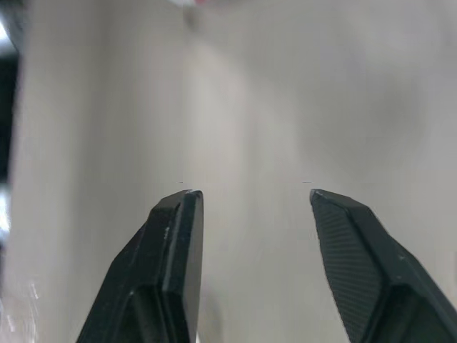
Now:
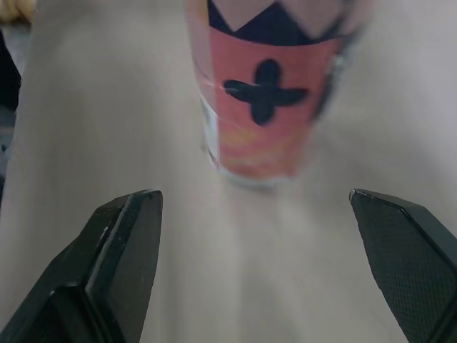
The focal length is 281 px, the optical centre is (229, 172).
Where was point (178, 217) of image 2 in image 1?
[159, 110]
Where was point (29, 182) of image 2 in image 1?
[54, 68]
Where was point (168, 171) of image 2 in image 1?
[157, 74]
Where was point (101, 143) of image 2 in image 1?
[108, 44]
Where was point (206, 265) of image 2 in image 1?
[173, 147]
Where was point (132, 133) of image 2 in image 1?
[133, 38]
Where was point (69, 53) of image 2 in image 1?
out of view
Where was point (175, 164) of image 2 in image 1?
[163, 69]
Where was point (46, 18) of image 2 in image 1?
out of view
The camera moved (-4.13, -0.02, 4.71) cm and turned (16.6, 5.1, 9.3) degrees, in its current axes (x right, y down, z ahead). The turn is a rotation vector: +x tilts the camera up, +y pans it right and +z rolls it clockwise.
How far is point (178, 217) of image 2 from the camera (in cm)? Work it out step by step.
Match in image 1: (159, 110)
Lens distortion: small
Corrected for the turn = (159, 110) rotated by (-16.6, -5.1, -9.3) degrees = (130, 206)
Disparity in x = 130 − 178 = -48 px
Pixels from centre = 130 − 229 = -99 px
Depth = (focal length × move right − pixels from centre × move ahead) / disparity = (281 × (-4.13) − (-99) × 4.71) / (-48) = (-1160.53 − (-466.29)) / (-48) = -694.24 / (-48) = 14.5 cm
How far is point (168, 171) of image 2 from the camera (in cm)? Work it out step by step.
Match in image 1: (157, 74)
Lens distortion: small
Corrected for the turn = (157, 74) rotated by (-16.6, -5.1, -9.3) degrees = (126, 172)
Disparity in x = 126 − 168 = -42 px
Pixels from centre = 126 − 229 = -103 px
Depth = (focal length × move right − pixels from centre × move ahead) / disparity = (281 × (-4.13) − (-103) × 4.71) / (-42) = (-1160.53 − (-485.13)) / (-42) = -675.4 / (-42) = 16.1 cm
